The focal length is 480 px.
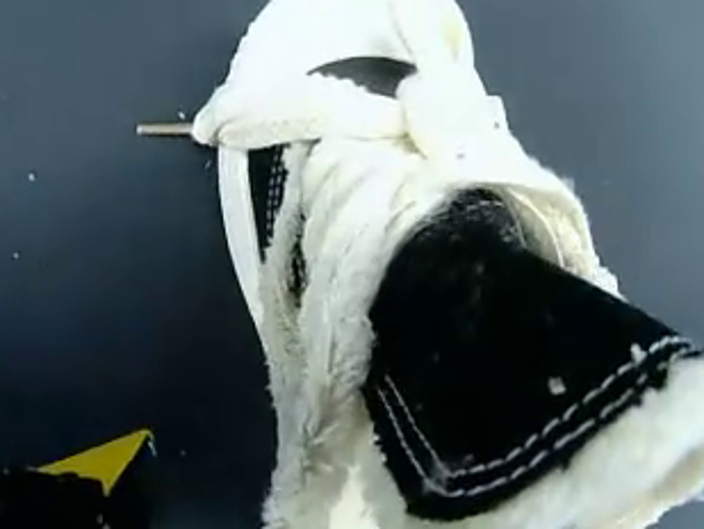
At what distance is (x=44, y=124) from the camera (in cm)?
14.5

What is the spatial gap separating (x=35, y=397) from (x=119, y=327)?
0.042m

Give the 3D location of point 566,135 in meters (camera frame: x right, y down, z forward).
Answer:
(0.106, -0.061, 0.212)

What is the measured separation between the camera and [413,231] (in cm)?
8.2

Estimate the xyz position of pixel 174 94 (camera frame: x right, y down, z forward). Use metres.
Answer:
(-0.063, -0.063, 0.160)

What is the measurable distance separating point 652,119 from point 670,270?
8.7 cm

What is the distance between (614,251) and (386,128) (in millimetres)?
179

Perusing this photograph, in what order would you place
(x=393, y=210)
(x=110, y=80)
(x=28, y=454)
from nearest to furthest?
1. (x=393, y=210)
2. (x=28, y=454)
3. (x=110, y=80)

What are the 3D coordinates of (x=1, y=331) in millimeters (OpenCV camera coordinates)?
(-122, 24, 135)

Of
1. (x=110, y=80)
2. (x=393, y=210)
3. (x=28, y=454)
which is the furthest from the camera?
(x=110, y=80)

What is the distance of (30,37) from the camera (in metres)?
0.145

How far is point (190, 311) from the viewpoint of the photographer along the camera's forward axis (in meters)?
0.156

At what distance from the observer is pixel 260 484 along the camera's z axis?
0.517 ft

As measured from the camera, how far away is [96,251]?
14.8 cm

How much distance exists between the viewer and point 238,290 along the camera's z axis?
0.528ft

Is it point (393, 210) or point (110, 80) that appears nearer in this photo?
point (393, 210)

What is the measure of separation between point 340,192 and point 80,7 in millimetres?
155

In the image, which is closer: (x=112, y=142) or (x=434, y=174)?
(x=434, y=174)

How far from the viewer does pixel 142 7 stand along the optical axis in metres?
0.159

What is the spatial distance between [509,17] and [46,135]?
0.216 metres

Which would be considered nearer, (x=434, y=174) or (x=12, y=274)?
(x=434, y=174)

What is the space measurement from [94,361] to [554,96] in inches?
9.09

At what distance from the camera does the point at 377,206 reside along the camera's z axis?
81mm
